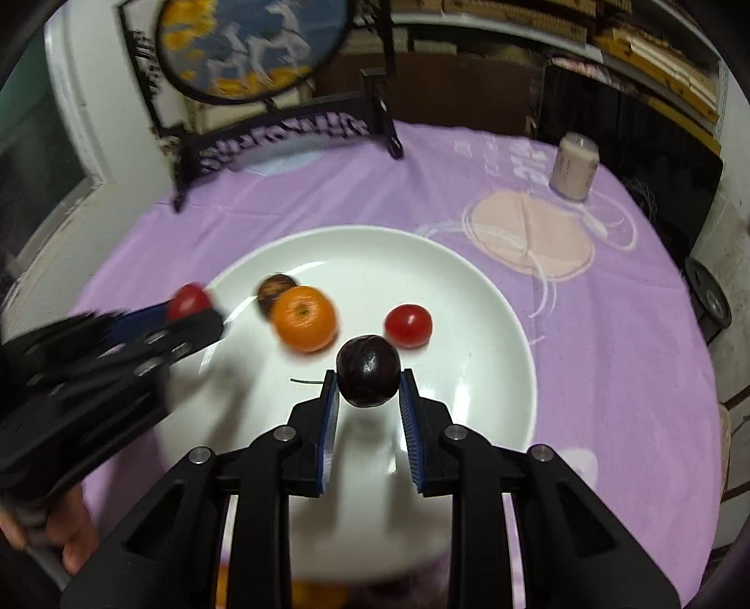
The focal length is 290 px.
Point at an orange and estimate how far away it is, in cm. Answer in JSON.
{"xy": [306, 319], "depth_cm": 18.3}
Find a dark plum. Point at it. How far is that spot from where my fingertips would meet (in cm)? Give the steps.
Where the fingertips would meet: at (373, 385), depth ~ 12.9 cm
Dark plum: at (368, 377), depth ~ 11.0 cm
Forward = object depth - fingertip depth = 11.0 - 12.9 = -1.9 cm
Right of the fingertips ~ -0.2 cm
Down from the fingertips ~ -0.9 cm
Distance = sqrt(forward**2 + right**2 + down**2) = sqrt((-1.9)**2 + (-0.2)**2 + (-0.9)**2) = 2.1 cm
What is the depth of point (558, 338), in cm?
20.0
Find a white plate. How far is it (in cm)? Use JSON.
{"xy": [492, 300], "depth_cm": 19.0}
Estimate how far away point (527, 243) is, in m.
0.267
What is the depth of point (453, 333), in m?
0.203
